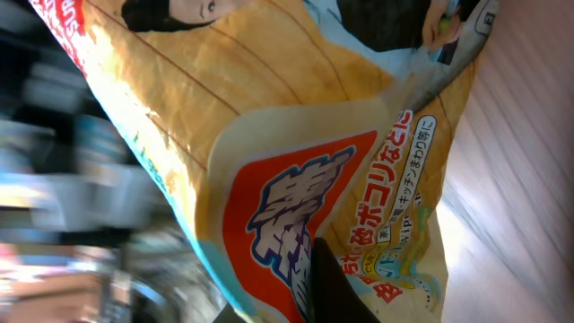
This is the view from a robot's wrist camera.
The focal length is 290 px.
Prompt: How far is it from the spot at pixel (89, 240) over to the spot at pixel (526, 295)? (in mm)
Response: Estimated: 502 mm.

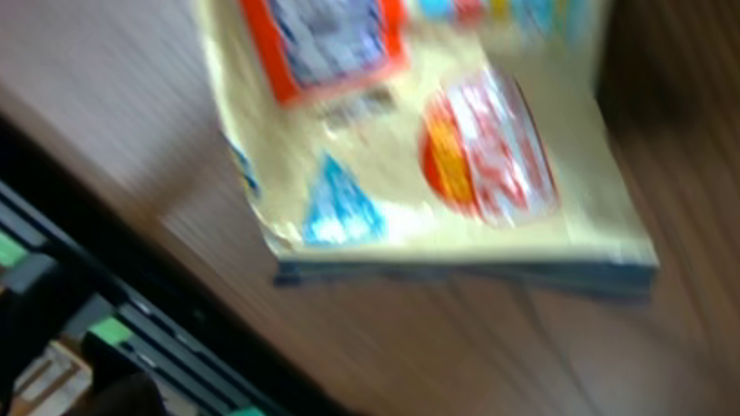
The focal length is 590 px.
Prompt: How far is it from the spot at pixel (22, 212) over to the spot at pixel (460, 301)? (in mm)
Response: Estimated: 199 mm.

